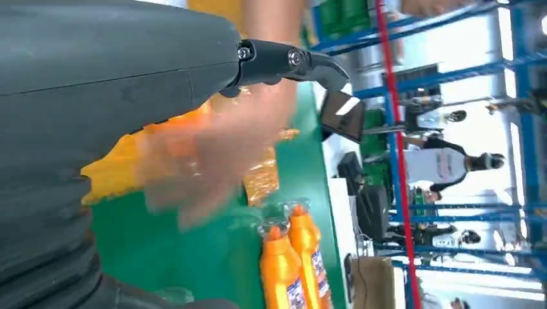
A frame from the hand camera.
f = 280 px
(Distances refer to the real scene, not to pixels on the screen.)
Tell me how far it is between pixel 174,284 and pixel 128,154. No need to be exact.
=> Close to 17 centimeters.
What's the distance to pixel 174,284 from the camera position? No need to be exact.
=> It's roughly 35 centimeters from the lens.
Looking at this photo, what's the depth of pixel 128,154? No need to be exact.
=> 30 centimeters.
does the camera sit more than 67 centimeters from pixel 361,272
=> Yep.
